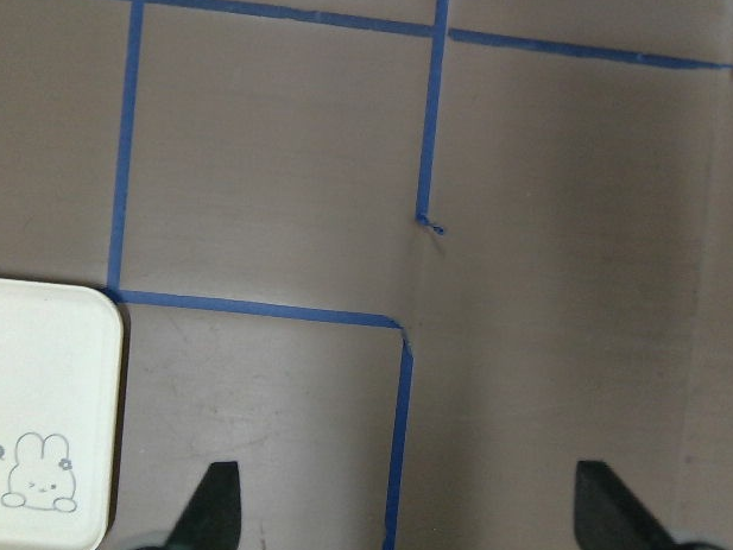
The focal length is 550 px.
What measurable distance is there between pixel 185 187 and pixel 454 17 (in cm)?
25.7

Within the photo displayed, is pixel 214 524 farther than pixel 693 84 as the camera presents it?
No

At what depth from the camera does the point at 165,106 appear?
0.440m

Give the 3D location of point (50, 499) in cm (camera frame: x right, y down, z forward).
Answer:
(-25.5, 18.1, 44.4)

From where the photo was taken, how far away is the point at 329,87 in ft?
1.459

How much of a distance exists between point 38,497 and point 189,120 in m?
0.327

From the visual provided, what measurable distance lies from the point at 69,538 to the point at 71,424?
0.308ft

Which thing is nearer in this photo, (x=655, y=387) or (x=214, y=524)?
(x=214, y=524)

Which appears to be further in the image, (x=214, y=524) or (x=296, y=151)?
(x=296, y=151)

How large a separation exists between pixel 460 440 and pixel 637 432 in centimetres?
15.1

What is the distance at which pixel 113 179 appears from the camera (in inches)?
17.33

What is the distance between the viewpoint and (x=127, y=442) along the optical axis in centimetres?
44.6

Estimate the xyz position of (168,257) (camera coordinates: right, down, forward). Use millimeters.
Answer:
(-159, -14, 443)

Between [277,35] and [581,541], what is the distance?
1.371 feet

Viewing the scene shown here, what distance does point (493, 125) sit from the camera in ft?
1.478

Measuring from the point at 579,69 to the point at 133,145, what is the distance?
0.367 meters

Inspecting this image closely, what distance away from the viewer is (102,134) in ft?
1.440

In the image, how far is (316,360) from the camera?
0.450 metres

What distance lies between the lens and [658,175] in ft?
1.500

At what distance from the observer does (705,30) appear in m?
0.456

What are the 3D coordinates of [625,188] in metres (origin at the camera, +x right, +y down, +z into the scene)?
(0.215, -0.072, 0.456)
